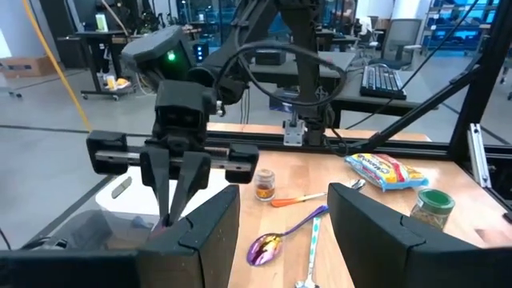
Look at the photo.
Operator: How far is the shiny spoon located at <282, 202> from the end of the gripper fingers?
Robot: 416mm
Operator: What's the approach-axis offset to the iridescent utensil located at <266, 247> from the fingertips?
Robot: 233mm
